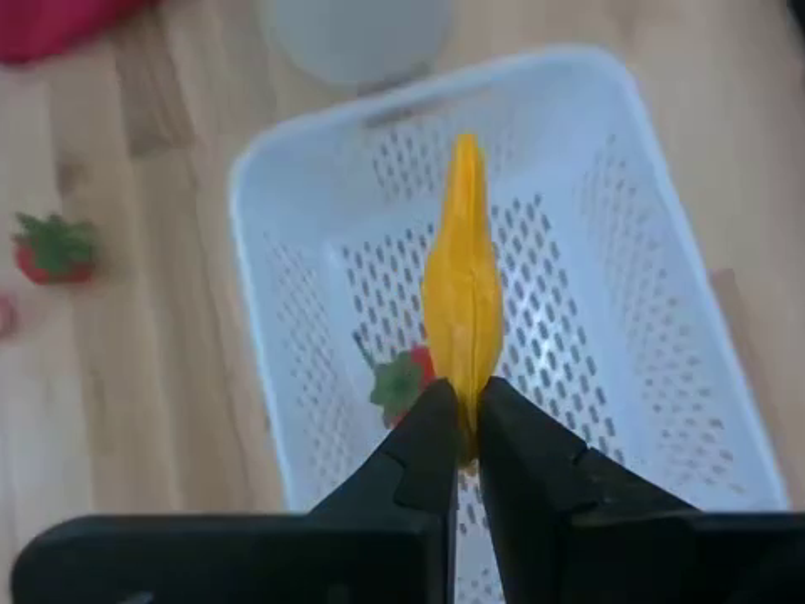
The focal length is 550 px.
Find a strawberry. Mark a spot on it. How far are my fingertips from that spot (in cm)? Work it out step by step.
Where the fingertips would meet: pixel (465, 397), depth ≈ 10.9 cm
Strawberry: pixel (54, 242), depth ≈ 27.2 cm
Forward = object depth − fingertip depth = 27.2 − 10.9 = 16.3 cm
Right of the fingertips ≈ -19.1 cm
Down from the fingertips ≈ -5.0 cm
Straight-line distance = √(forward² + right² + down²) = √(16.3² + (-19.1)² + (-5.0)²) = 25.6 cm
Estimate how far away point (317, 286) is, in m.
0.263
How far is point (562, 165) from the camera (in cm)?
25.6
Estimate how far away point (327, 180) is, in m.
0.231
